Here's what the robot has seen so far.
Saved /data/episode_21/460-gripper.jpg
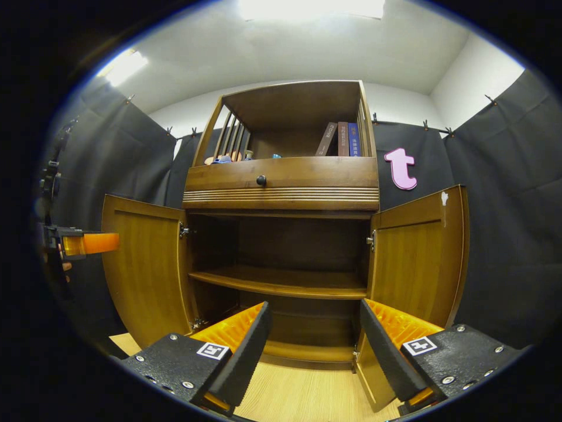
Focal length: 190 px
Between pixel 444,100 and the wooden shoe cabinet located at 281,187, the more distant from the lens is pixel 444,100.
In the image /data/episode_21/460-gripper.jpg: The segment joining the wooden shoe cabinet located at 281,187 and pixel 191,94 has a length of 284.8 cm.
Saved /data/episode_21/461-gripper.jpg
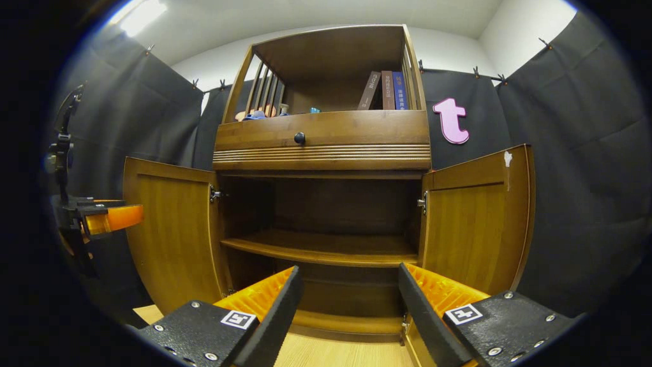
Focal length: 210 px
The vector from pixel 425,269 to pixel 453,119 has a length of 85.8 cm.
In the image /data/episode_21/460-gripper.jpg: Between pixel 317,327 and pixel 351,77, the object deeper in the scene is pixel 351,77.
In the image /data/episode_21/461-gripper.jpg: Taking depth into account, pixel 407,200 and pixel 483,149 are 53.9 cm apart.
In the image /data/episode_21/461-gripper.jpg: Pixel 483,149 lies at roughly 77.6 cm from the camera.
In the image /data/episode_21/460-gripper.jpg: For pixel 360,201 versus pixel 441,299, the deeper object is pixel 360,201.
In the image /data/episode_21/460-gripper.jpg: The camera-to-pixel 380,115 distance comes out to 152.4 cm.
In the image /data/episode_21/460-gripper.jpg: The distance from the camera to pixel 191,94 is 203.1 cm.
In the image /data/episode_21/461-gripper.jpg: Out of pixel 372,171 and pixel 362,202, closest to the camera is pixel 372,171.
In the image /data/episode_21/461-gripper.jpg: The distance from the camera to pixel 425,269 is 34.7 cm.
